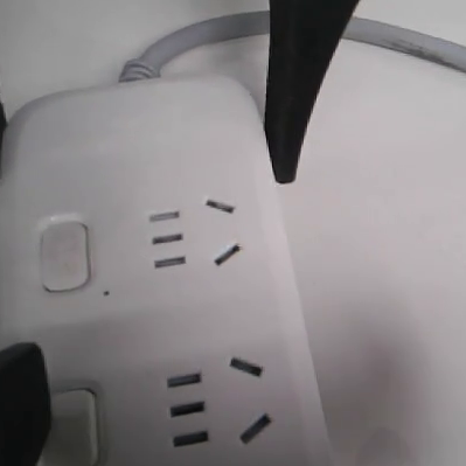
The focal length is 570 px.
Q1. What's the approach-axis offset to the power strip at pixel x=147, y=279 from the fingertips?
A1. 0.019 m

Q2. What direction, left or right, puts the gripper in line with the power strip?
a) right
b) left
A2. b

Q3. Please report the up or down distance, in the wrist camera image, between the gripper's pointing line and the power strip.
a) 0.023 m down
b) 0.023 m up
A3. b

